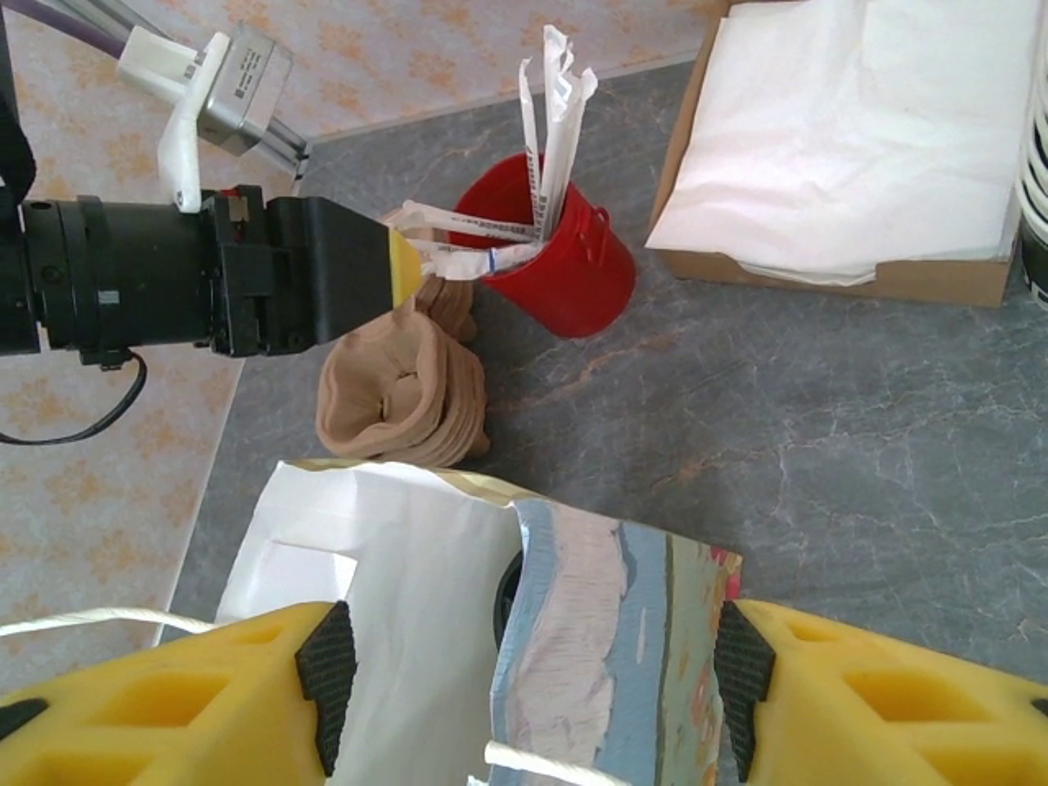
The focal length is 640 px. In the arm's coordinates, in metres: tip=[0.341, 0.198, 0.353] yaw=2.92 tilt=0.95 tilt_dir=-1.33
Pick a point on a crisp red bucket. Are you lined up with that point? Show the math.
Crisp red bucket: pixel (577, 285)
Where the gripper would land if lowered vertically: (843, 630)
Error right in the image: about -0.126 m
Error up in the image: about 0.225 m
Image right, in the arm's axes = (cos(yaw), sin(yaw)) = (cos(2.92), sin(2.92)) = (-0.976, 0.220)
Image up, in the arm's axes = (-sin(yaw), cos(yaw)) = (-0.220, -0.976)
Move = error right * image right + error up * image up = -0.126 * (-0.976, 0.220) + 0.225 * (-0.220, -0.976) = (0.073, -0.247) m
Target = tip + move = (0.341, 0.198) + (0.073, -0.247) = (0.414, -0.049) m
Distance to move = sqrt(0.073^2 + (-0.247)^2) = 0.258 m
Lined up (within 0.02 m)? 0.258 >= 0.02, so no
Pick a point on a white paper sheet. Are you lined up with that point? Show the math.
White paper sheet: pixel (857, 135)
Where the gripper would land if lowered vertically: (843, 630)
Error right in the image: about 0.060 m
Error up in the image: about 0.289 m
Image right, in the arm's axes = (cos(yaw), sin(yaw)) = (cos(2.92), sin(2.92)) = (-0.976, 0.220)
Image up, in the arm's axes = (-sin(yaw), cos(yaw)) = (-0.220, -0.976)
Move = error right * image right + error up * image up = 0.060 * (-0.976, 0.220) + 0.289 * (-0.220, -0.976) = (-0.122, -0.269) m
Target = tip + move = (0.341, 0.198) + (-0.122, -0.269) = (0.219, -0.071) m
Distance to move = sqrt((-0.122)^2 + (-0.269)^2) = 0.295 m
Lined up (within 0.02 m)? 0.295 >= 0.02, so no
